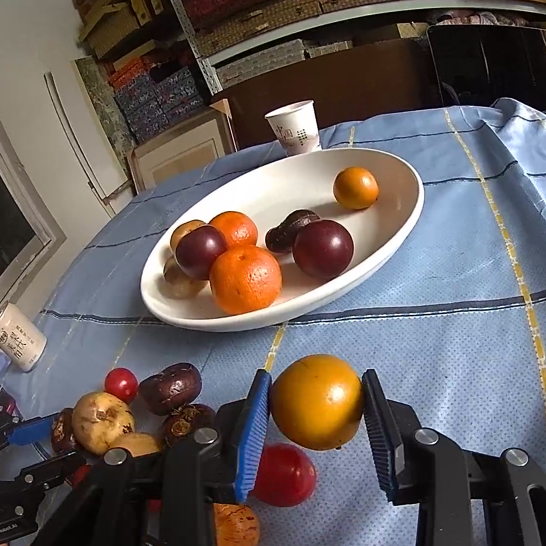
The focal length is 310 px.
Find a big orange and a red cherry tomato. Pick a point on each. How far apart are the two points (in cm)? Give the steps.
Big orange: at (246, 276), depth ≈ 18.1 cm
Red cherry tomato: at (286, 475), depth ≈ 11.1 cm
Offset across the image ≈ 9.1 cm
Depth offset = 18.1 - 11.1 = 7.0 cm
Distance = sqrt(offset across the image^2 + depth offset^2) = sqrt(9.1^2 + 7.0^2) = 11.5 cm
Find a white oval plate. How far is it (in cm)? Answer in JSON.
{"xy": [269, 192], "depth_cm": 33.9}
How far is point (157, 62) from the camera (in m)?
1.102
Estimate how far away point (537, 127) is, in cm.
29.8
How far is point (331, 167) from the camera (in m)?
0.321
